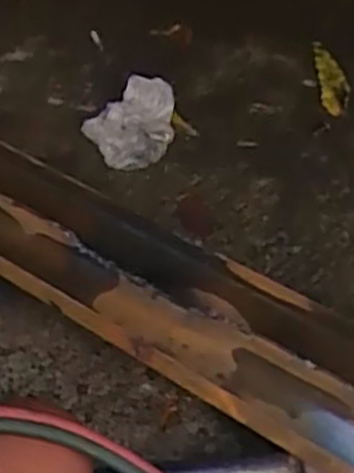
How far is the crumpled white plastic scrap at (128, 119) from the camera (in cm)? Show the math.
Edges: (131, 75), (131, 170)
Actual span ≈ 13.6 cm
Span in pixels = 170 - 75 = 95 px
Focal length ≈ 750 px
Distance = focal length * actual span / span in pixels = 750 * 13.6 / 95 = 107.4 cm
